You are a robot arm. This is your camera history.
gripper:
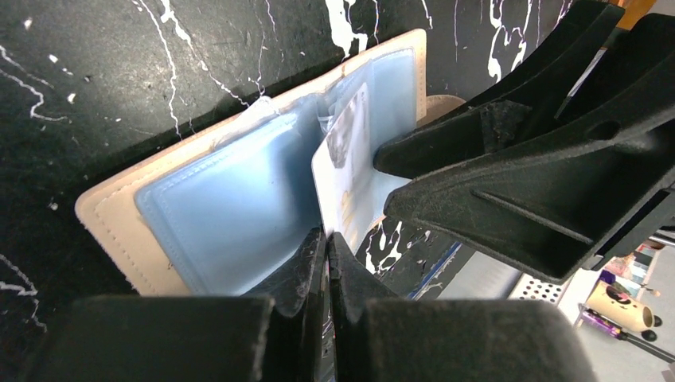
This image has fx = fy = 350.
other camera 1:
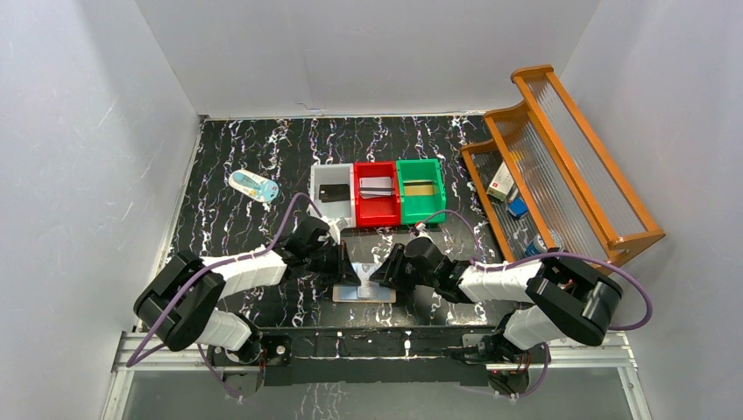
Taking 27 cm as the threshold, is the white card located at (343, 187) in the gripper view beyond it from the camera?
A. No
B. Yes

A

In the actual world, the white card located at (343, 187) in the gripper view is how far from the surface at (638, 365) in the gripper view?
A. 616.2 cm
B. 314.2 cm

B

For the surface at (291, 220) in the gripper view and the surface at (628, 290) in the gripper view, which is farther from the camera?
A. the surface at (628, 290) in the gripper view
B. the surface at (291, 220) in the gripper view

A

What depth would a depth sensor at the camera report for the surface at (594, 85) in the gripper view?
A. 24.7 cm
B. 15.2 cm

B

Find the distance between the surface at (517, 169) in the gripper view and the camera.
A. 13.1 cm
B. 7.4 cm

A

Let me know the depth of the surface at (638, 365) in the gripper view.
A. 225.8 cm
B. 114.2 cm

A

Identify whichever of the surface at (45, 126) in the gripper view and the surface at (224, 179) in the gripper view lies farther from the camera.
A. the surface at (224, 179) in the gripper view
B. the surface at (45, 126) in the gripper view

A

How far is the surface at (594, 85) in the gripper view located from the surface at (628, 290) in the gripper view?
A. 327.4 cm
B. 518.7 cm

A

